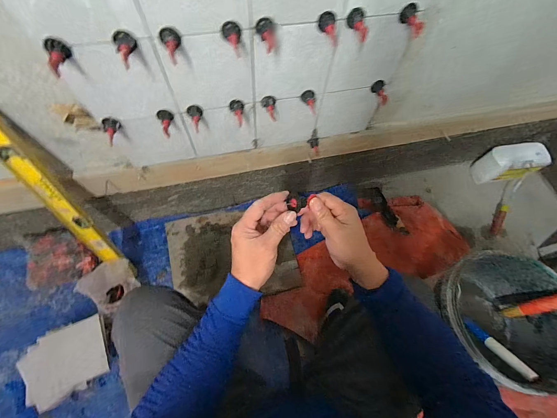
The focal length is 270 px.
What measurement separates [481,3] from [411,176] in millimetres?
687

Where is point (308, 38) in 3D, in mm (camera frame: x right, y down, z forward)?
(52, -289, 453)

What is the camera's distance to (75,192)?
2.339 ft

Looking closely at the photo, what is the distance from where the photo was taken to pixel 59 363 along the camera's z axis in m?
0.71

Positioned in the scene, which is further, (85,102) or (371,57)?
(371,57)

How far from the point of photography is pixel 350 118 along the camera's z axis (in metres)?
0.68

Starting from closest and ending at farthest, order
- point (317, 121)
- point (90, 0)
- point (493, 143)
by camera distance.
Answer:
point (90, 0), point (317, 121), point (493, 143)

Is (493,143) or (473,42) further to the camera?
(493,143)

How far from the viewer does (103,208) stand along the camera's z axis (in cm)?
82.0

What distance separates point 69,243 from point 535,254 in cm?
171.2

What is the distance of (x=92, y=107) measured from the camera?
47.4 cm

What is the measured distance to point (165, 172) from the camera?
69.8 cm

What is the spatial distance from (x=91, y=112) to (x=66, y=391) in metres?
0.71

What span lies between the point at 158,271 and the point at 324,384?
0.66 meters

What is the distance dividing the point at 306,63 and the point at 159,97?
279 mm

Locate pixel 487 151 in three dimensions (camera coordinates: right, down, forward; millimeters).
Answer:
(853, -234, 1084)

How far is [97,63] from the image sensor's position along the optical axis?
407 mm

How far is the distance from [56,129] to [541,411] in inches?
58.93

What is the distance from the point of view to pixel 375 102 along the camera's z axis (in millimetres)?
655

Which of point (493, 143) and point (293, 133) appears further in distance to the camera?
point (493, 143)

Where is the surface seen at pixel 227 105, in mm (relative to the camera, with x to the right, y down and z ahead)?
(-106, -212, 548)

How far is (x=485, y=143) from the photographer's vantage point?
1062mm

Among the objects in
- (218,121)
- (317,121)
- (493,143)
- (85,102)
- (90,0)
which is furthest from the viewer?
(493,143)
